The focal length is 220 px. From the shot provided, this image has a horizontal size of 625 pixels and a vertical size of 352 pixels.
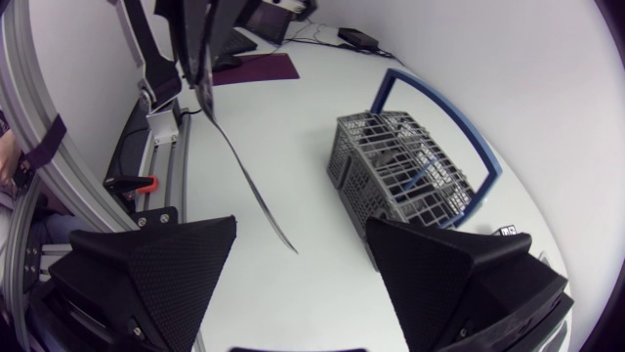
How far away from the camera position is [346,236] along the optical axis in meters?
0.328

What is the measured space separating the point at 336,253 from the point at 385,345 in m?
0.161

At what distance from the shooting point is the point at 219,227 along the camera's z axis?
8.9 cm

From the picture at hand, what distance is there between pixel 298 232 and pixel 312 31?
3.979 feet

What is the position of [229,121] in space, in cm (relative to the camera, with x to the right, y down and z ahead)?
(-17.2, -10.1, 49.4)

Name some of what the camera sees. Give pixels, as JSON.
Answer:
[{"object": "long thin utensil", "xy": [244, 171]}]

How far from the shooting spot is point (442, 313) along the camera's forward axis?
4.2 centimetres

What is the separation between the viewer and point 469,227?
34.4 centimetres

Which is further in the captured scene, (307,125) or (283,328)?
(307,125)

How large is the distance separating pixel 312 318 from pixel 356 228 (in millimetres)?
154

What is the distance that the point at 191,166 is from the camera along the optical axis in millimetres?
393

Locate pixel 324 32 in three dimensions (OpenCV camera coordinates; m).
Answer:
(0.125, -0.780, 1.146)

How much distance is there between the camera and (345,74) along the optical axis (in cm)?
73.0

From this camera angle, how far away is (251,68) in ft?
2.292

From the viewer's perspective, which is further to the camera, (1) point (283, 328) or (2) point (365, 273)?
(2) point (365, 273)

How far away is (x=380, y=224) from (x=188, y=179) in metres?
0.373

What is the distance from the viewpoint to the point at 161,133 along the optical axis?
1.221ft
